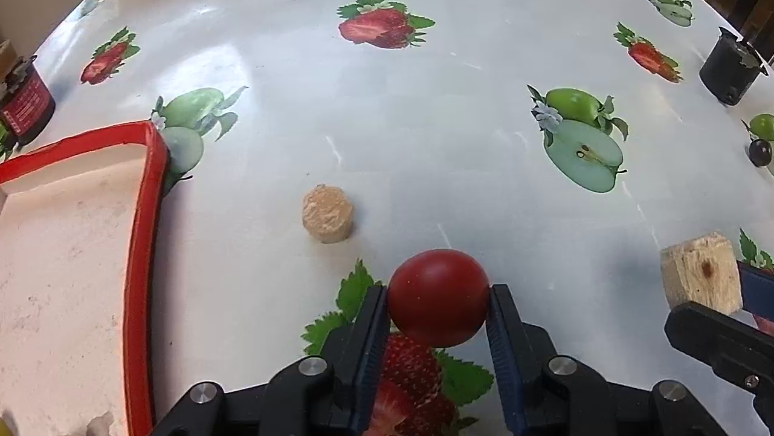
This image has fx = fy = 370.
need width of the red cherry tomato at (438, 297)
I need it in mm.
About 32 mm

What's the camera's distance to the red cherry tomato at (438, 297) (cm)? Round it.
About 11 cm

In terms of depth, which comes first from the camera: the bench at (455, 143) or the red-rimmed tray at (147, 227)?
The red-rimmed tray

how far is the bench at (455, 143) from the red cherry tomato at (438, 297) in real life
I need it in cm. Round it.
About 12 cm

